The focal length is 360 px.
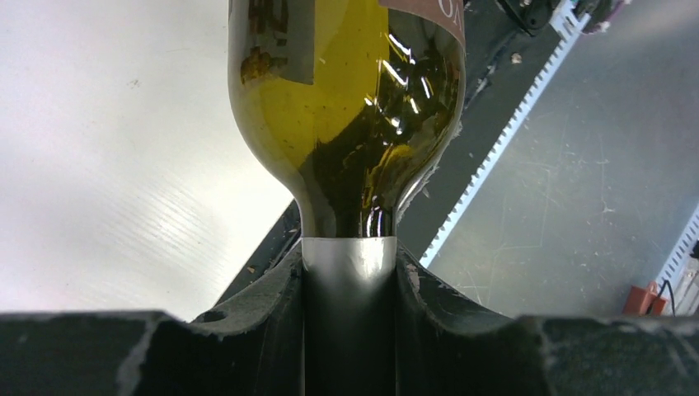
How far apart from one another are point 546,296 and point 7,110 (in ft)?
1.72

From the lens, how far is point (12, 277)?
24.0 centimetres

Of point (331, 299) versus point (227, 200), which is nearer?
point (331, 299)

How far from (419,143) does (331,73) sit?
0.100 ft

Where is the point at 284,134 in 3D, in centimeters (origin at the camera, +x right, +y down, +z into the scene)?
(-1.9, -1.7, 9.4)

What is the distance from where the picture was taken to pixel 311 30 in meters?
0.09

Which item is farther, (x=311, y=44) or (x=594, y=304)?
(x=594, y=304)

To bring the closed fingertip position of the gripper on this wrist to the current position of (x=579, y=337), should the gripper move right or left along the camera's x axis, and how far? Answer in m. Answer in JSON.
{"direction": "right", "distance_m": 0.023}

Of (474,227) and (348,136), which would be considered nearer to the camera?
(348,136)

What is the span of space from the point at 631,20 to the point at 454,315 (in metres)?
0.53

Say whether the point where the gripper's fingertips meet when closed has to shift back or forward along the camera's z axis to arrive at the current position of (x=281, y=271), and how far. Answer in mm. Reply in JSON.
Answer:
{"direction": "back", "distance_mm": 47}

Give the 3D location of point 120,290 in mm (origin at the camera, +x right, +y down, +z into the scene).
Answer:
(-176, 69, 264)

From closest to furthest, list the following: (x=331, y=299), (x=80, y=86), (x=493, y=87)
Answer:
1. (x=331, y=299)
2. (x=80, y=86)
3. (x=493, y=87)

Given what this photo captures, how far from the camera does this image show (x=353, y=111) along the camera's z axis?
0.292ft

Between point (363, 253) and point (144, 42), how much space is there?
0.817ft

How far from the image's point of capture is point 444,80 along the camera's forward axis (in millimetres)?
98

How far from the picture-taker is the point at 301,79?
8.7 centimetres

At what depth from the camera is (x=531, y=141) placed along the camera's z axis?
38.7 cm

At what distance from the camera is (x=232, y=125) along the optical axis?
0.28 metres

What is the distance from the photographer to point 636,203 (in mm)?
464

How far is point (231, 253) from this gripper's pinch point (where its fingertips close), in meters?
0.17

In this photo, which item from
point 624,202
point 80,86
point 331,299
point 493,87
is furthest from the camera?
point 624,202

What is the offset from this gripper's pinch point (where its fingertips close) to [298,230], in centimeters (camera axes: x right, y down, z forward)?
(-4.7, 0.9, 16.2)

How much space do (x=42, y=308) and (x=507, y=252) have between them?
415mm

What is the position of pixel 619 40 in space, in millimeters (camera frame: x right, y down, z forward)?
(314, -189, 419)

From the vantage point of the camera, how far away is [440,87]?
3.85 inches

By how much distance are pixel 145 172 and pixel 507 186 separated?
0.34 m
